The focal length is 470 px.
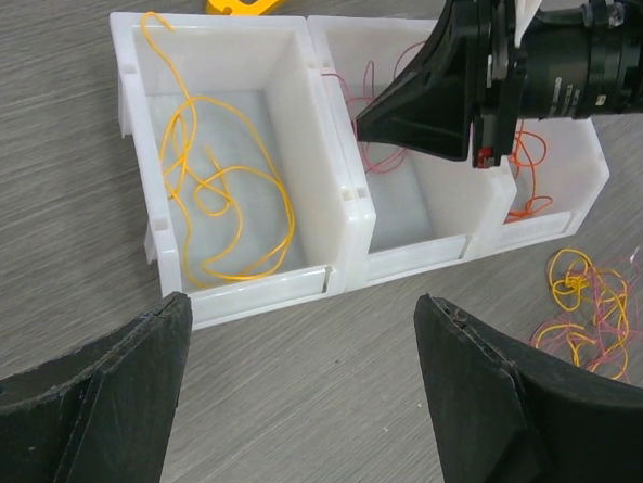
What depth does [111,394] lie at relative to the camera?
87 millimetres

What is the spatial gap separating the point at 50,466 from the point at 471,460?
8.1cm

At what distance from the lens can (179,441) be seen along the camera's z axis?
295 mm

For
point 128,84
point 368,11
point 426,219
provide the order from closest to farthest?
point 128,84
point 426,219
point 368,11

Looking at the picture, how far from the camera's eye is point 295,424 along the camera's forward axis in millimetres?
325

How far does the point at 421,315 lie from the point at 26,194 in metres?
0.27

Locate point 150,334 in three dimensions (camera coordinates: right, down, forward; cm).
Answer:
(-4.0, 2.2, 10.8)

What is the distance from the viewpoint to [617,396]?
6.5 centimetres

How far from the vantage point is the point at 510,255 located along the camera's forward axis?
43.2 cm

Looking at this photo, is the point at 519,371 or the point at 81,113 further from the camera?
the point at 81,113

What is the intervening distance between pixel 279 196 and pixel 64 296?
0.16m

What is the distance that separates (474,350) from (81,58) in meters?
0.34

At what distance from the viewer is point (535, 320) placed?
42.7 cm

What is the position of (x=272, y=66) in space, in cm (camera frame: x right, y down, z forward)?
(-3.5, -12.5, 33.6)

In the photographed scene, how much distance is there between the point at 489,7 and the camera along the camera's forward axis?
0.742 feet

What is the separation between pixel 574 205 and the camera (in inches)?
16.18

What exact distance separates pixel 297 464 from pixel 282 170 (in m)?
0.21

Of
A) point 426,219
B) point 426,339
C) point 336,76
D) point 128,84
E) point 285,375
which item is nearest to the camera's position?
point 426,339

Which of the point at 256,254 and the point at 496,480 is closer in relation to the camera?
the point at 496,480

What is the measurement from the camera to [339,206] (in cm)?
28.9

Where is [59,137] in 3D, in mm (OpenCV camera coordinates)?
(-173, -69, 307)

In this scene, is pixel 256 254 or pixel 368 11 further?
pixel 368 11

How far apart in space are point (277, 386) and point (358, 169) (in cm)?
15.9
